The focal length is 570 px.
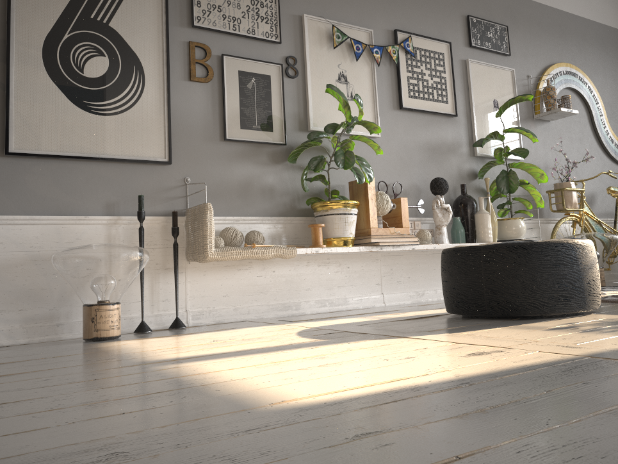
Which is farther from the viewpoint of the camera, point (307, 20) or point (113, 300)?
point (307, 20)

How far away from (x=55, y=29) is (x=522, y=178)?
3694mm

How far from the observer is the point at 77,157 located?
2857 mm

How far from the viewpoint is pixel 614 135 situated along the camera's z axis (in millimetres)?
5541

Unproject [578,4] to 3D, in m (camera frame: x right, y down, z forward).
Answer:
(2.69, -2.26, 5.50)

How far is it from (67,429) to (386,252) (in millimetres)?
2894

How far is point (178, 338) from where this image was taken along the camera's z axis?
8.42 ft

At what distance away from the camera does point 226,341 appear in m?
2.29

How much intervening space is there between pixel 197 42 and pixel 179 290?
4.71 feet

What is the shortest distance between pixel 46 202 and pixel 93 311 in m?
0.64

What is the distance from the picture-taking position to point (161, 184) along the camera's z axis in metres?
3.11

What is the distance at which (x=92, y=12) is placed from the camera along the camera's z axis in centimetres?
296

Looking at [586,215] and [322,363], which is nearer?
[322,363]

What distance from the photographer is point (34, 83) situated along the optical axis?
279 centimetres

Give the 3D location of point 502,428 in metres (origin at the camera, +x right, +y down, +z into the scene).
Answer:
(0.31, 0.31, 0.91)

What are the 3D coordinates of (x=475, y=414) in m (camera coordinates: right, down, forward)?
(0.29, 0.32, 1.01)

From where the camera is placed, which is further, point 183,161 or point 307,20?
point 307,20

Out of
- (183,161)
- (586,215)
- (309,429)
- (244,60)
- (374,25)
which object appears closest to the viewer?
(309,429)

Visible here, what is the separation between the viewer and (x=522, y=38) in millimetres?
4960

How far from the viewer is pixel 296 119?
3.61 metres

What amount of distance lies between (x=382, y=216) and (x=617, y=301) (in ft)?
4.83

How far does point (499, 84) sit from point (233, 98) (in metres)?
2.49

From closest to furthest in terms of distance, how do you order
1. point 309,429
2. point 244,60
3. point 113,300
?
point 309,429 < point 113,300 < point 244,60
